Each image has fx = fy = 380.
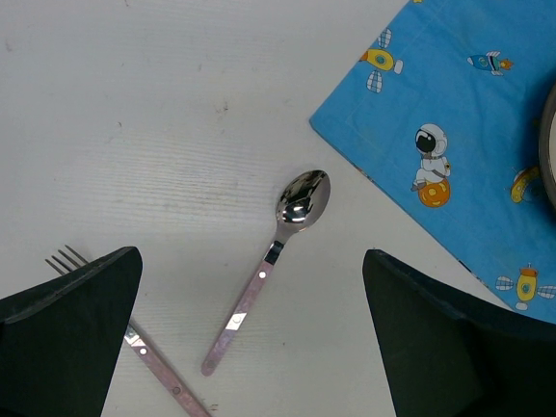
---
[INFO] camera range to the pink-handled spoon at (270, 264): 346 millimeters
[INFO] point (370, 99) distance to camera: 378 millimeters
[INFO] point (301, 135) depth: 363 millimeters
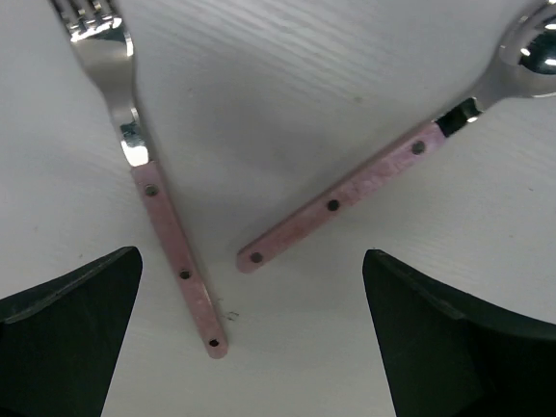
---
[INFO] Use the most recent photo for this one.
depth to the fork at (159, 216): 178 millimeters
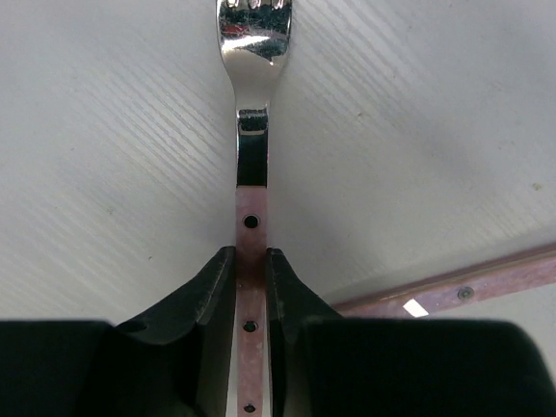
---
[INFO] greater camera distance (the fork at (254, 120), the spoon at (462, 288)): The spoon
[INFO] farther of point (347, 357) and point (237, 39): Point (237, 39)
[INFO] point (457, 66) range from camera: 130 millimeters
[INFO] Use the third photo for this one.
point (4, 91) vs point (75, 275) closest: Point (4, 91)
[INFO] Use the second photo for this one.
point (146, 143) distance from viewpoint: 171 millimeters
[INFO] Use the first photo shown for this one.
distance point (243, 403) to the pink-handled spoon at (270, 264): 130 millimeters
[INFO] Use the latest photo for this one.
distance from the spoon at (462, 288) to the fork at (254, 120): 108 millimeters
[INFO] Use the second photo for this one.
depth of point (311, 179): 182 millimeters
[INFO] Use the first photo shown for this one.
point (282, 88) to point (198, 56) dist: 83 millimeters
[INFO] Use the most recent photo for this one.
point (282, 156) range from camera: 140 millimeters
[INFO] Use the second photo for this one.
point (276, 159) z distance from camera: 177 millimeters
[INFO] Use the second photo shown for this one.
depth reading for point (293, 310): 208 millimeters
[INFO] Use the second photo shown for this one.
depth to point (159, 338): 208 millimeters
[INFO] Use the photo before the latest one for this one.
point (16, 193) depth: 174 millimeters
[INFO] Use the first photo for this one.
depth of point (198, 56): 347 millimeters
